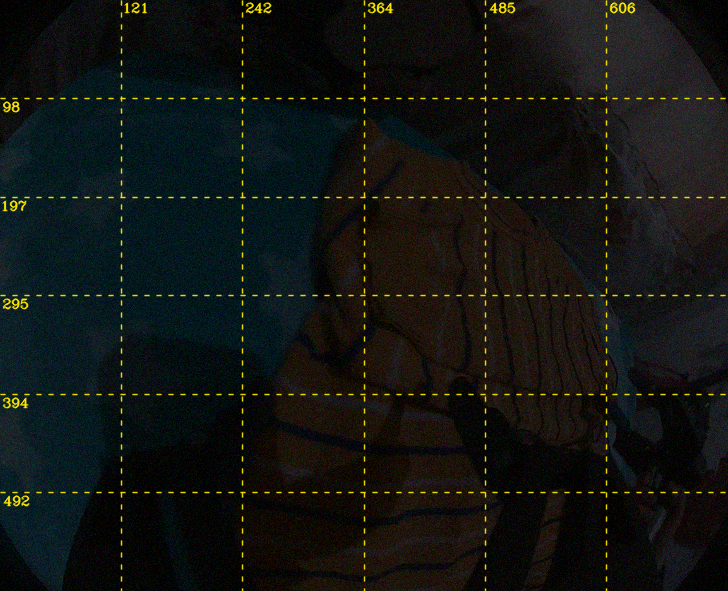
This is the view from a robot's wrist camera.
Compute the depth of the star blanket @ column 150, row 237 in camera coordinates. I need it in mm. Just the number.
120
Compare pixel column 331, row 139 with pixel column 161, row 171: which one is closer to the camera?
pixel column 161, row 171
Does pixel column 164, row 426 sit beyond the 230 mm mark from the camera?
nope
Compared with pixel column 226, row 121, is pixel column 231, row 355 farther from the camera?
nope
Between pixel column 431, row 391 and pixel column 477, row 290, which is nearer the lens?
pixel column 431, row 391
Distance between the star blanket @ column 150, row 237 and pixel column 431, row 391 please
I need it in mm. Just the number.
175
